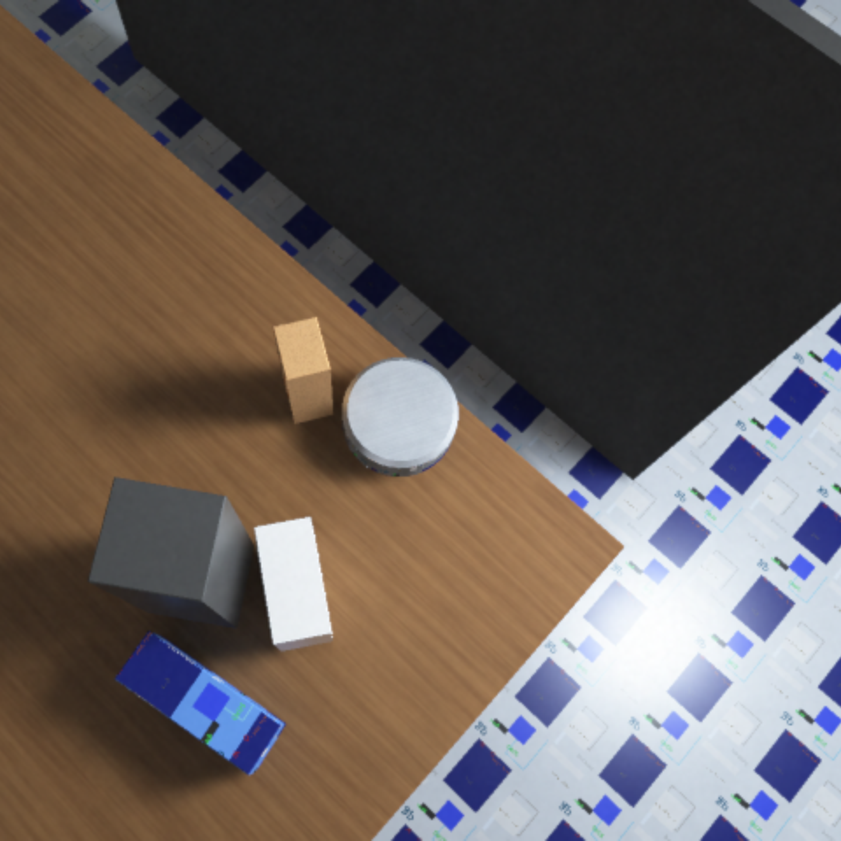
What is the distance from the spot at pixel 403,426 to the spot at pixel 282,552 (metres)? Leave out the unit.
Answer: 0.132
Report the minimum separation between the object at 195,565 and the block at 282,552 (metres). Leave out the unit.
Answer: 0.007
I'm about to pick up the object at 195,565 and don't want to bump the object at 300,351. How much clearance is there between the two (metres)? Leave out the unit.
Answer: 0.097
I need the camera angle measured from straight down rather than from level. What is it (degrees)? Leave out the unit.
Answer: 18
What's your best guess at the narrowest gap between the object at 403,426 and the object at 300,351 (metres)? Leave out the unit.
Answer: 0.008
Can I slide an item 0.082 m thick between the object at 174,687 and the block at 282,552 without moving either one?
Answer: no
